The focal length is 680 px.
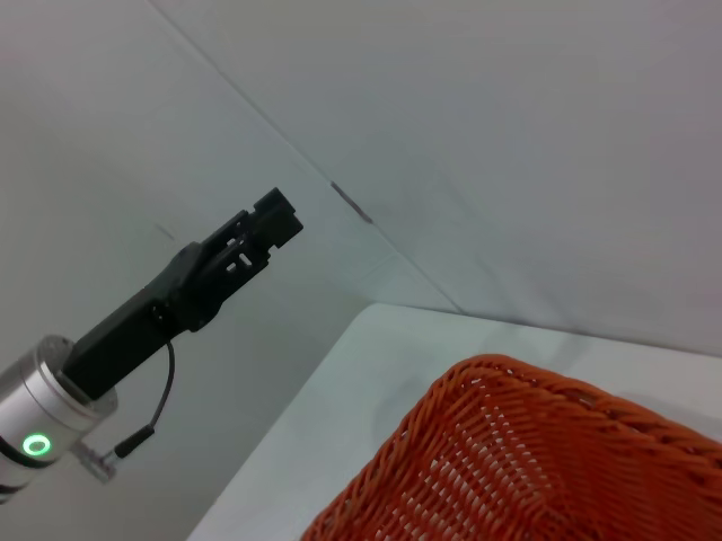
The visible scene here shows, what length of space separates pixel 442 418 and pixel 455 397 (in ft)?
0.045

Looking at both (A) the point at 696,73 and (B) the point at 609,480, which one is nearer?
(A) the point at 696,73

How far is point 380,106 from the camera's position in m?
0.377

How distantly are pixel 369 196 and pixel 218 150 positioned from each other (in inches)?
7.99

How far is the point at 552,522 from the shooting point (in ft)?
1.299

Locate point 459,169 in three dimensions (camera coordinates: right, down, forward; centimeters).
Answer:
(5.1, -5.8, 38.3)

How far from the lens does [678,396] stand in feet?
1.280

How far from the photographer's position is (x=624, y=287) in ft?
1.254

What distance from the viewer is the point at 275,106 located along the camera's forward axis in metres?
0.475

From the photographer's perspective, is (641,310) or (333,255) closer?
(641,310)

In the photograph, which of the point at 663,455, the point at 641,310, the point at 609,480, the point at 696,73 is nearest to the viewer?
the point at 696,73

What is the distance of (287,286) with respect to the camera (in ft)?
3.135

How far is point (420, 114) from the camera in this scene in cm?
35.8

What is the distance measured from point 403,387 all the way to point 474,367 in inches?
10.73

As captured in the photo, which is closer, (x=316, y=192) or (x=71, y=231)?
(x=316, y=192)

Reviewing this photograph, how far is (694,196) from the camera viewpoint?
11.02 inches

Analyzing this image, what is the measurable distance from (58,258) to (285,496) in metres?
0.467

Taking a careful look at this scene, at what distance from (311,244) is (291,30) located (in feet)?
1.253

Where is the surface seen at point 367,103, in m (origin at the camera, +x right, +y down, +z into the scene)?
(-0.001, -0.095, 0.385)

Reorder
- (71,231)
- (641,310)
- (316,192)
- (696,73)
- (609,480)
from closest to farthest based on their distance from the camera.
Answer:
(696,73)
(609,480)
(641,310)
(316,192)
(71,231)

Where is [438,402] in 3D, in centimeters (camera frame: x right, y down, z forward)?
(3.9, 7.3, 38.0)

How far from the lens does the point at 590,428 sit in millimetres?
314

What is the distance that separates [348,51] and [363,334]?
480mm
